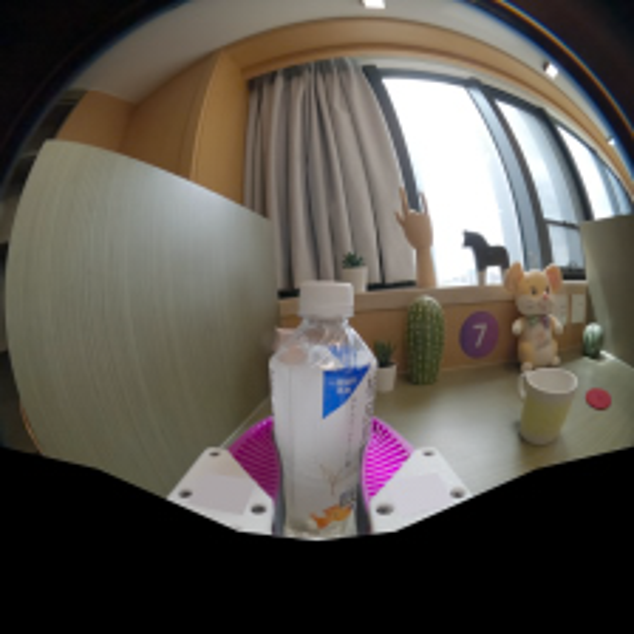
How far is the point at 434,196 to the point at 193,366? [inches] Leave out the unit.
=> 48.9
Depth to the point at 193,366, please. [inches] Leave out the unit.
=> 11.8
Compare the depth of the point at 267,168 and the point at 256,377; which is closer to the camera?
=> point at 256,377
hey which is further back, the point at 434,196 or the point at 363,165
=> point at 434,196
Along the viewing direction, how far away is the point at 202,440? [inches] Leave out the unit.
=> 11.3
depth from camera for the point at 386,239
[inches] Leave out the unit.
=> 32.1
